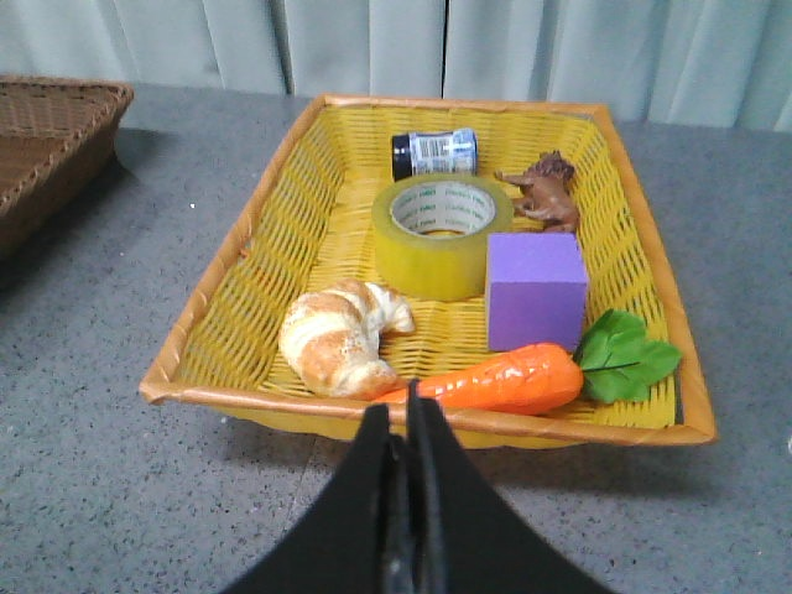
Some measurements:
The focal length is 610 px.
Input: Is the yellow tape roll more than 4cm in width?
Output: Yep.
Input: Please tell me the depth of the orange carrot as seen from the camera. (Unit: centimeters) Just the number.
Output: 34.7
